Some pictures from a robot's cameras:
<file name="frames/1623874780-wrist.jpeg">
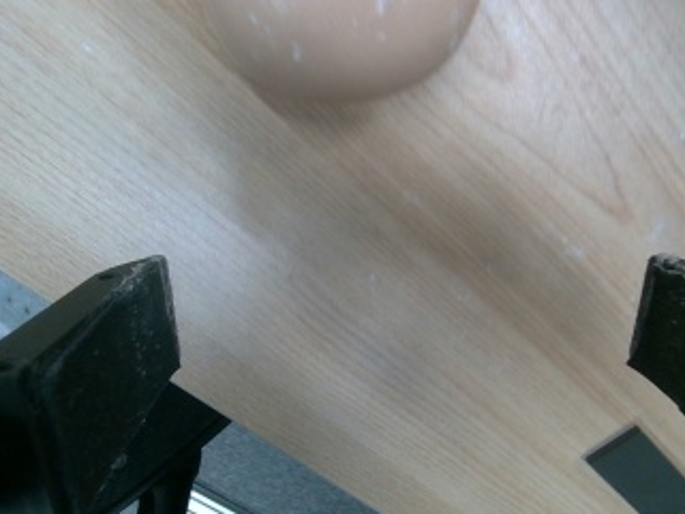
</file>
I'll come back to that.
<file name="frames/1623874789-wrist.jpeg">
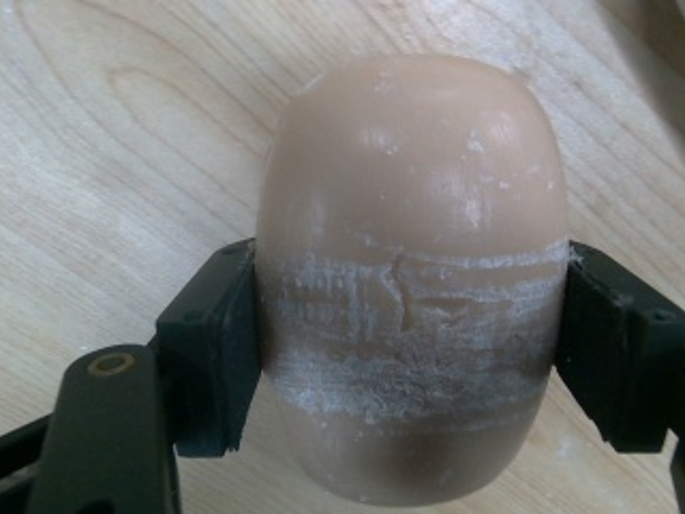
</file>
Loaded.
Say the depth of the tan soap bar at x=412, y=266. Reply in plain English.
The camera sees the tan soap bar at x=412, y=266 at a depth of 67 millimetres.
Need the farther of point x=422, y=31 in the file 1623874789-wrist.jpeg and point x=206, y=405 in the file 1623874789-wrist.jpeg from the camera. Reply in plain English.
Comparing how far point x=422, y=31 in the file 1623874789-wrist.jpeg and point x=206, y=405 in the file 1623874789-wrist.jpeg are from the camera, the farther is point x=422, y=31 in the file 1623874789-wrist.jpeg.
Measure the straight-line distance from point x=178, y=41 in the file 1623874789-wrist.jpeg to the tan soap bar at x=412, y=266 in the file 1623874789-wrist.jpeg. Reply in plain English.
Measured in 3D, the distance from point x=178, y=41 in the file 1623874789-wrist.jpeg to the tan soap bar at x=412, y=266 in the file 1623874789-wrist.jpeg is 74 millimetres.
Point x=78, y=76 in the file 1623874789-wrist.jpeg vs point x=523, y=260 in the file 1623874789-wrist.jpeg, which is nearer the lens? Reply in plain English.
Comparing how far point x=78, y=76 in the file 1623874789-wrist.jpeg and point x=523, y=260 in the file 1623874789-wrist.jpeg are from the camera, the nearer is point x=523, y=260 in the file 1623874789-wrist.jpeg.
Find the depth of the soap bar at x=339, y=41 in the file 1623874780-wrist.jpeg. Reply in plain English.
The range from the camera to the soap bar at x=339, y=41 in the file 1623874780-wrist.jpeg is 83 millimetres.
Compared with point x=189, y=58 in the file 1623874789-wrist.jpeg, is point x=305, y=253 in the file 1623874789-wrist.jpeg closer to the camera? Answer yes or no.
Yes.
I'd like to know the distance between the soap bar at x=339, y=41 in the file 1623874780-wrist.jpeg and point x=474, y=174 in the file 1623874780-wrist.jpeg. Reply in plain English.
Between the soap bar at x=339, y=41 in the file 1623874780-wrist.jpeg and point x=474, y=174 in the file 1623874780-wrist.jpeg, the distance is 49 millimetres.
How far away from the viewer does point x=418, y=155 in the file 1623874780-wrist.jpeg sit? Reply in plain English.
Point x=418, y=155 in the file 1623874780-wrist.jpeg appears at a camera distance of 113 millimetres.
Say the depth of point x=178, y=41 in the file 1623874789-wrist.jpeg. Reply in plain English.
The camera's distance to point x=178, y=41 in the file 1623874789-wrist.jpeg comes out to 102 millimetres.
